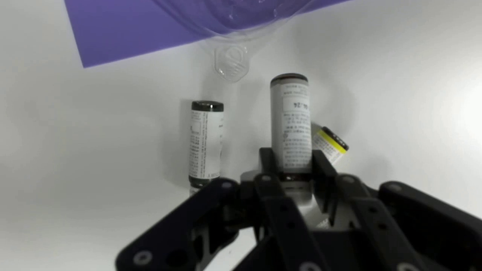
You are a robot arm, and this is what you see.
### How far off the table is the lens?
~21.2 cm

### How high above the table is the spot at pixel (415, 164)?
~0.0 cm

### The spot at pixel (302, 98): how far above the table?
~4.9 cm

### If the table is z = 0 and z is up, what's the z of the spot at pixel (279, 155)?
~5.7 cm

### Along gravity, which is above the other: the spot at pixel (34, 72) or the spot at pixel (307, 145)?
the spot at pixel (307, 145)

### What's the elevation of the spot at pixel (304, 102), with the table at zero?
~4.9 cm

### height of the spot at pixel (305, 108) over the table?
~4.9 cm

